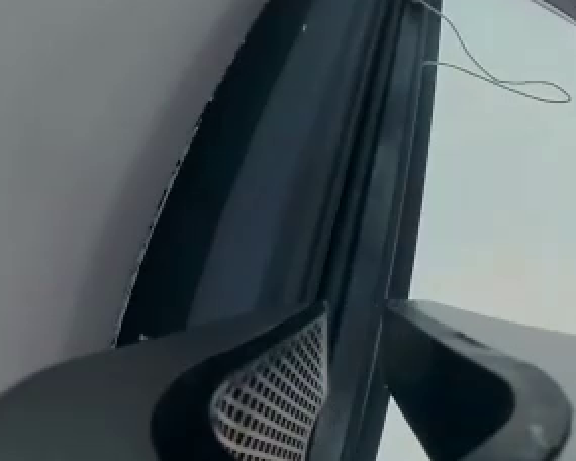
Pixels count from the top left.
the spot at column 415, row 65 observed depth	0.172 m.
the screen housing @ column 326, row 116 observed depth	0.153 m.
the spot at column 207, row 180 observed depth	0.186 m.
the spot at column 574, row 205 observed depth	0.275 m.
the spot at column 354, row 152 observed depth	0.162 m.
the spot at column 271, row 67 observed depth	0.185 m.
